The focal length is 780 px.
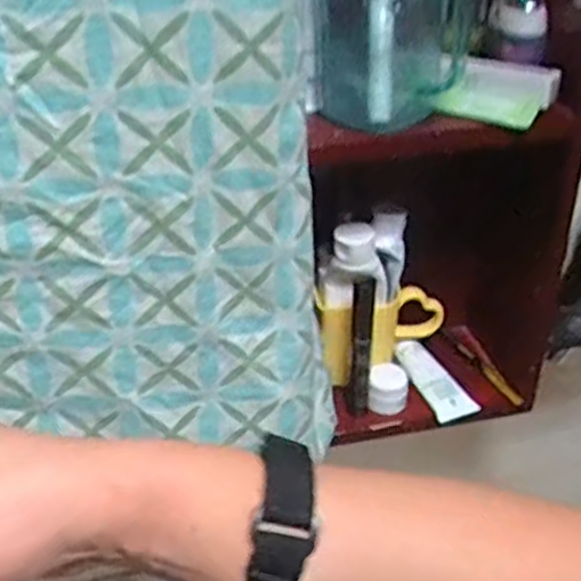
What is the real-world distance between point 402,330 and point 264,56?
1.195ft

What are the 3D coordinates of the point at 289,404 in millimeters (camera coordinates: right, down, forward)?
(-1, 77, 527)

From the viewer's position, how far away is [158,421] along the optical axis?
1.665 feet

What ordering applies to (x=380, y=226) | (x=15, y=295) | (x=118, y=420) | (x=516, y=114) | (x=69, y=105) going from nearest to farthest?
1. (x=69, y=105)
2. (x=15, y=295)
3. (x=118, y=420)
4. (x=516, y=114)
5. (x=380, y=226)

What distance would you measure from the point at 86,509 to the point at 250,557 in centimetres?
6.8

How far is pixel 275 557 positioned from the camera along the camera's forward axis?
315mm

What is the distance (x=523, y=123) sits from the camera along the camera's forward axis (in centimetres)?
57.1

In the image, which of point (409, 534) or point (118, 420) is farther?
point (118, 420)

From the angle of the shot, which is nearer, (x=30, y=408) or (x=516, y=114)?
(x=30, y=408)

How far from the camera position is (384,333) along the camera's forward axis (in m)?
0.711

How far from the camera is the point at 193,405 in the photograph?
1.671 feet

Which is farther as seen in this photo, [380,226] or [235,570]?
[380,226]

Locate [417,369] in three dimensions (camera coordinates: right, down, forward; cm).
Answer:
(11.6, 7.3, 72.3)

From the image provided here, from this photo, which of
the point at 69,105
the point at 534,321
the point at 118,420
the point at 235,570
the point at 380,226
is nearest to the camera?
the point at 235,570

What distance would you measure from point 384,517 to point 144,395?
0.729ft

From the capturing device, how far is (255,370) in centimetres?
51.0

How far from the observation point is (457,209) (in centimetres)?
69.7

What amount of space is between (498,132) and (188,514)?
39.3 centimetres

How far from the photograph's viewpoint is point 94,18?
0.383 meters

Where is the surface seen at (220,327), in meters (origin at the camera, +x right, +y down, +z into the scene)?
(-0.044, 0.023, 0.490)

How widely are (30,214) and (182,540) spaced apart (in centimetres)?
21.0

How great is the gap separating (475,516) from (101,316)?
0.249 m

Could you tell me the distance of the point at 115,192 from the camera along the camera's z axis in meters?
0.433
